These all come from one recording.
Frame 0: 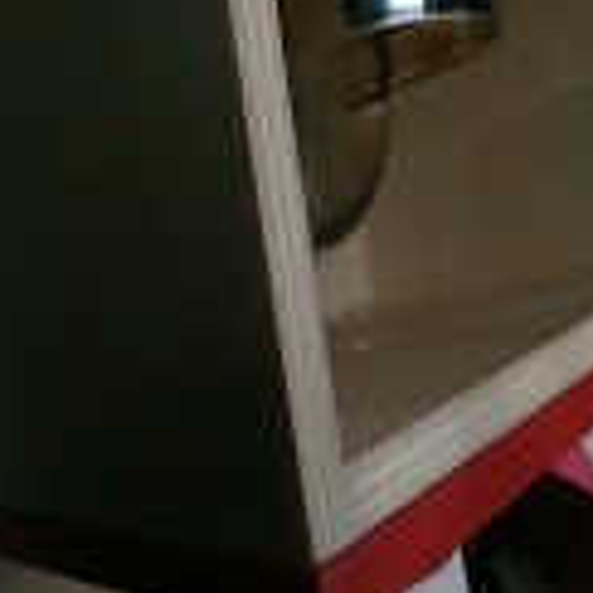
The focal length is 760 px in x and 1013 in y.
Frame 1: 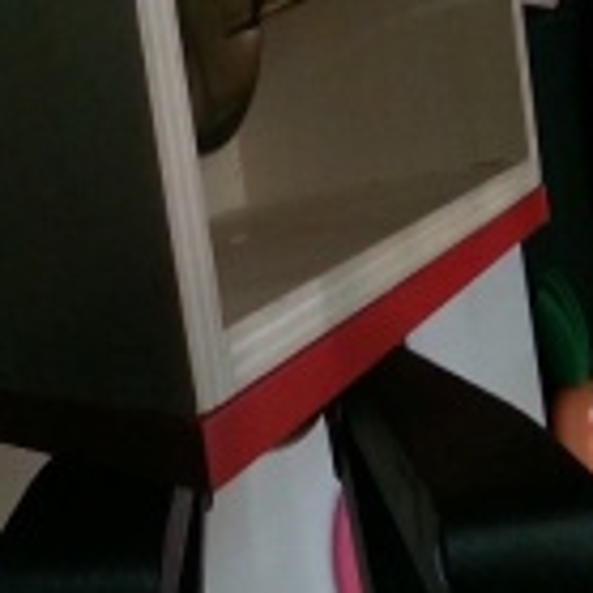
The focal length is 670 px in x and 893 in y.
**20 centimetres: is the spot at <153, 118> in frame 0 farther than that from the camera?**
no

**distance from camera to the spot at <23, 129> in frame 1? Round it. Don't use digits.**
eight centimetres

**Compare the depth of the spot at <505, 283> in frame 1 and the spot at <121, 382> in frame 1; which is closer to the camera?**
the spot at <121, 382> in frame 1

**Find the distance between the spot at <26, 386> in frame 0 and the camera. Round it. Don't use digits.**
ten centimetres

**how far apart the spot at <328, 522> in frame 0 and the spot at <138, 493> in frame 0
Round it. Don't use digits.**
three centimetres

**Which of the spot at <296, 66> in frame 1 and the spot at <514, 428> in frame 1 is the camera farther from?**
the spot at <296, 66> in frame 1

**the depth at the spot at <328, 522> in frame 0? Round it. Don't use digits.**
seven centimetres

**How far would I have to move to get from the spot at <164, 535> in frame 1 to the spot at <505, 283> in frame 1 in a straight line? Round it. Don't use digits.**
thirty-two centimetres

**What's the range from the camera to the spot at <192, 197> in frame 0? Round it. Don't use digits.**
seven centimetres

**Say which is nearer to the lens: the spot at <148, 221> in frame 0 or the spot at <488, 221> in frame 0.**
the spot at <148, 221> in frame 0

